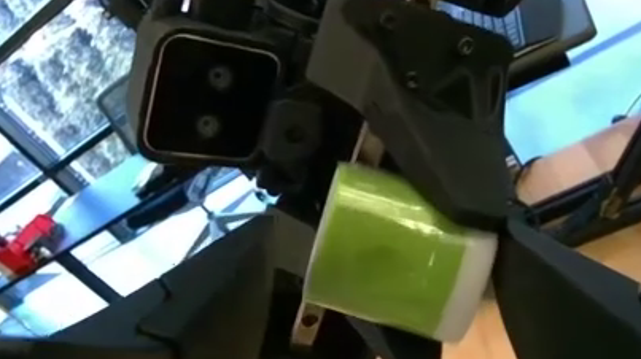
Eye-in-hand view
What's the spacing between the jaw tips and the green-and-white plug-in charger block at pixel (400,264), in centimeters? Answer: 0.9
